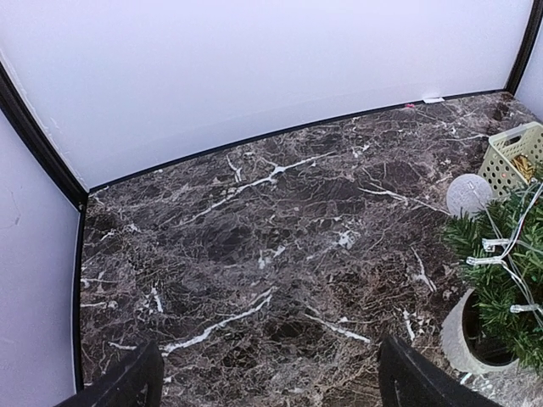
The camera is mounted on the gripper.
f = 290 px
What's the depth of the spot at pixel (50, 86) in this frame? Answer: 0.352 m
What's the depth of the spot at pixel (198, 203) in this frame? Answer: 0.449 m
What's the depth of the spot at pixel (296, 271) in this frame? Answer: 0.362 m
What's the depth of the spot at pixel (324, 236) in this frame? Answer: 0.389 m
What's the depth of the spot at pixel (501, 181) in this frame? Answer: 0.361 m
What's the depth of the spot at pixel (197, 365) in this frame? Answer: 0.299 m
